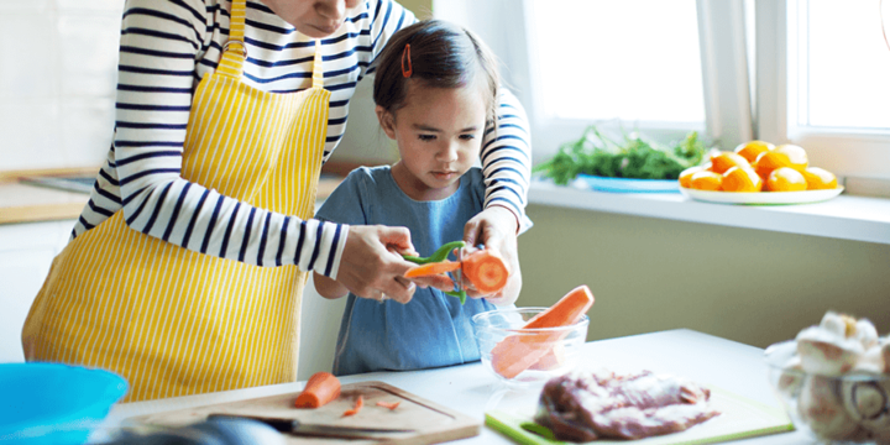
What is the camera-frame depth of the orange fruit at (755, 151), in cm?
151.8
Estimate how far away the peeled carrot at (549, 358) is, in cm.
105.9
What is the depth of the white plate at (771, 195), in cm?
140.9
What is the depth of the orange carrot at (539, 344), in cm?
103.6
